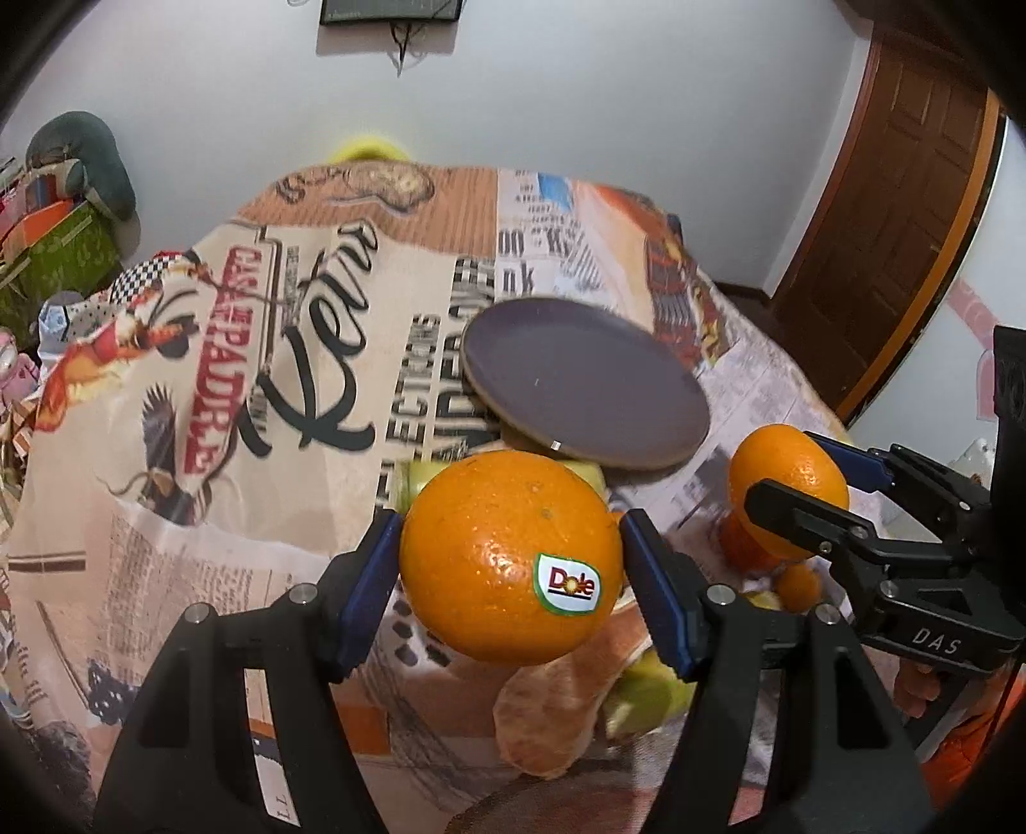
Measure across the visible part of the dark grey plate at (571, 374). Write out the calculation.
Real span ≈ 18.7 cm
Edges: (467, 327), (703, 438)
Span in the image = sqrt((703 - 467)^2 + (438 - 327)^2) = 261 px
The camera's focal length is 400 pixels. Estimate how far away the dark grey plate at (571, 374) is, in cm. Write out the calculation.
Distance = focal length * real span / span in the image = 400 * 18.7 / 261 = 28.7 cm
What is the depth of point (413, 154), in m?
1.033
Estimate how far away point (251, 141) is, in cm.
79.1
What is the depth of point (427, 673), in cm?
14.2
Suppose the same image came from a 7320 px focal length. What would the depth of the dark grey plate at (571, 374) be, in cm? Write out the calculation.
Distance = focal length * real span / span in the image = 7320 * 18.7 / 261 = 524.5 cm
